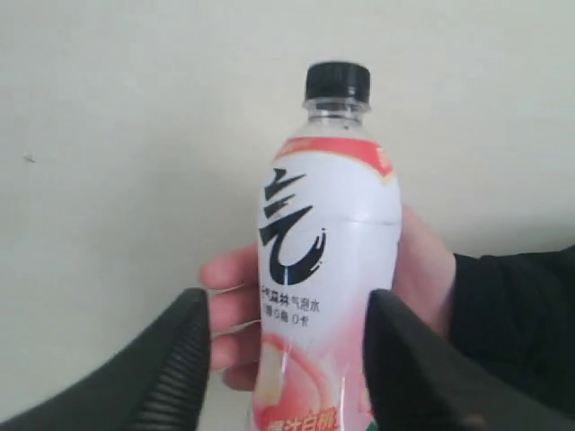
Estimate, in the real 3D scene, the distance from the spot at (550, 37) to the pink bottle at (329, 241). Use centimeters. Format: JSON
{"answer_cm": 27.4}
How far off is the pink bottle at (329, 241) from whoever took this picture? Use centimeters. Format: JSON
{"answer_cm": 15.0}
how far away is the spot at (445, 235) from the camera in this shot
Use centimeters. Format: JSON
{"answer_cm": 31.5}
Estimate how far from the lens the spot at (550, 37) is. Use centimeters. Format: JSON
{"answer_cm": 31.8}
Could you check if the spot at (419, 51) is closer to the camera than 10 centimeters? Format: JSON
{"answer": false}
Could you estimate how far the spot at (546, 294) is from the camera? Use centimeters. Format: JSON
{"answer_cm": 21.6}
